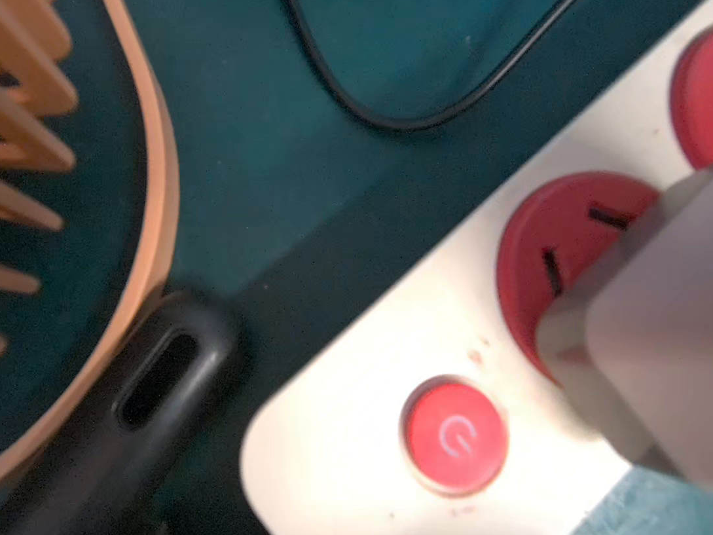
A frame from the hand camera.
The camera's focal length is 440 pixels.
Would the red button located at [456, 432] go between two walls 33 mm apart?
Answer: yep
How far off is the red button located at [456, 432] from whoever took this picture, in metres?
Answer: about 0.069 m
